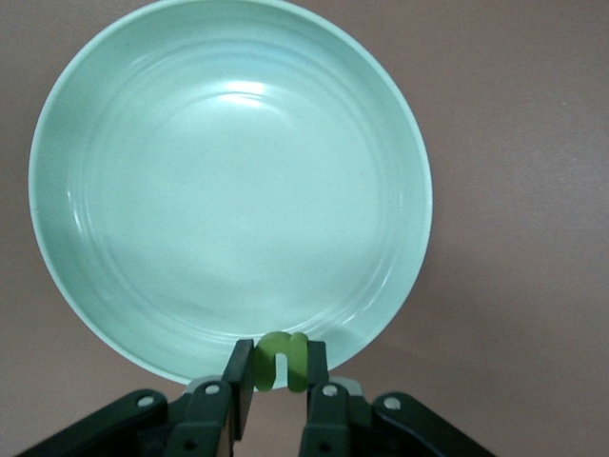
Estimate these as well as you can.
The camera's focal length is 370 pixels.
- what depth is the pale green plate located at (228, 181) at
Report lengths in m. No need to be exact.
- 0.20 meters
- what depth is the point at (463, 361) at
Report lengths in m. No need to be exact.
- 0.22 meters
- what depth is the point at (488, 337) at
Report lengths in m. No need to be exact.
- 0.22 meters
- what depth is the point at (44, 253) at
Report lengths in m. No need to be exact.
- 0.19 meters
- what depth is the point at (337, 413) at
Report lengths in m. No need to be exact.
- 0.11 meters
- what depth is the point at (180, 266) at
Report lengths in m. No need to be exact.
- 0.21 meters
